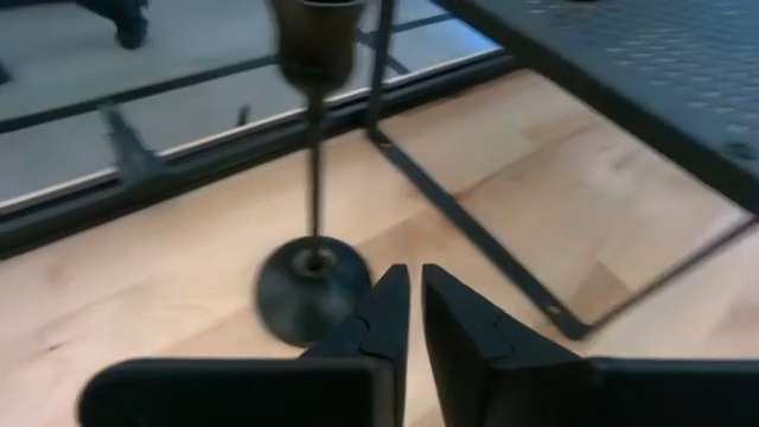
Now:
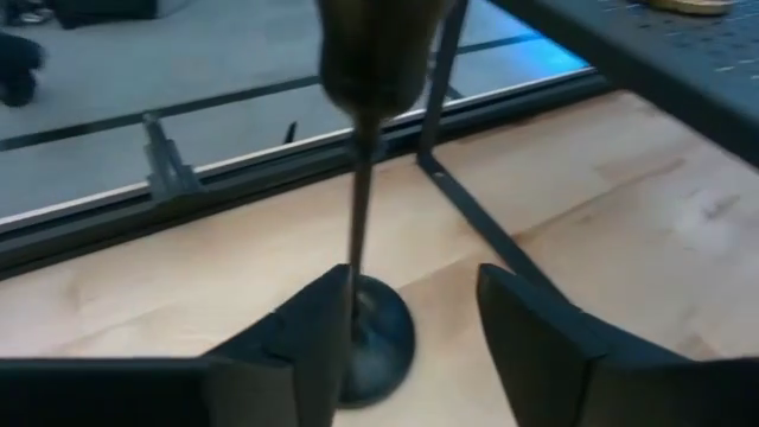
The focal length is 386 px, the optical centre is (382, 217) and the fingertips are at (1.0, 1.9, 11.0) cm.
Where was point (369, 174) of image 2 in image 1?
[320, 149]
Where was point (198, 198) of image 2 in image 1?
[165, 181]
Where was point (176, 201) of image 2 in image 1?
[144, 184]
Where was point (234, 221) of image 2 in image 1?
[199, 200]
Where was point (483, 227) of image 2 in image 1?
[427, 188]
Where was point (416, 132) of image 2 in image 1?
[363, 108]
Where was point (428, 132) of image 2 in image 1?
[373, 107]
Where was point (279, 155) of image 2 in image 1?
[236, 137]
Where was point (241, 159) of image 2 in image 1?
[202, 142]
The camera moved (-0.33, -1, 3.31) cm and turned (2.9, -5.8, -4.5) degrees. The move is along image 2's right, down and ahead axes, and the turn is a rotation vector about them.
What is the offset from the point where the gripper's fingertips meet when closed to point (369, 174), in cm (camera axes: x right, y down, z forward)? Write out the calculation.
In image 1: (320, 149)
Lens distortion: small, but the shift is too small to rely on once the turn is undone
Depth ≈ 11.8 cm
Right of the camera = (x - centre x) · depth / focal length = (369 - 382) · 11.8 / 386 = -0.4 cm
Down from the camera = (y - centre y) · depth / focal length = (174 - 217) · 11.8 / 386 = -1.3 cm
From the fingertips = (right, down, depth) - fingertips = (-0.4, -1.3, 11.8) - (1.0, 1.9, 11.0) = (-1.4, -3.2, 0.8) cm
Between the fingers? no
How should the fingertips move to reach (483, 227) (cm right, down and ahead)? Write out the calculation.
In image 1: (427, 188)
Lens distortion: small
Without the rotation = (427, 188) rotated by (-2.9, 5.8, 4.5) degrees = (468, 212)
Parallax in x = 468 - 483 = -15 px
Pixels from centre = 468 - 382 = 86 px
Depth = (focal length · move right - pixels from centre · move ahead) / parallax = (386 · (-0.33) - 86 · 3.31) / (-15) = (-127.38 - 284.66) / (-15) = -412.04 / (-15) = 27.5 cm
Right of the camera = (x - centre x) · depth / focal length = (483 - 382) · 27.5 / 386 = 7.2 cm
Down from the camera = (y - centre y) · depth / focal length = (227 - 217) · 27.5 / 386 = 0.7 cm
From the fingertips = (right, down, depth) - fingertips = (7.2, 0.7, 27.5) - (1.0, 1.9, 11.0) = (6.2, -1.2, 16.5) cm
Between the fingers? no
